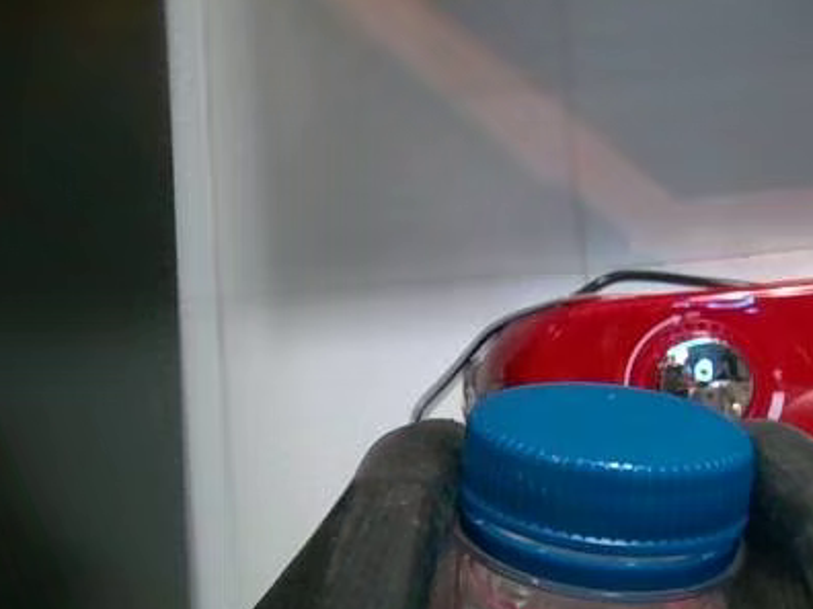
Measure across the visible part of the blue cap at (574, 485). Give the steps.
Physical size ~ 2.8 cm
Endpoints: (462, 471), (748, 507)
Size in pixels = sqrt((748 - 462)**2 + (507 - 471)**2) = 288 px
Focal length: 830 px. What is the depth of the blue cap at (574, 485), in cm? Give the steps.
Depth = focal length * physical size / size in pixels = 830 * 2.8 / 288 = 8.1 cm
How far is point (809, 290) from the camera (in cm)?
41.0
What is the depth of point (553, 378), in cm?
42.0
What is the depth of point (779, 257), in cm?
63.5
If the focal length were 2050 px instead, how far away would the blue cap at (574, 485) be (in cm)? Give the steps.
Depth = focal length * physical size / size in pixels = 2050 * 2.8 / 288 = 19.9 cm
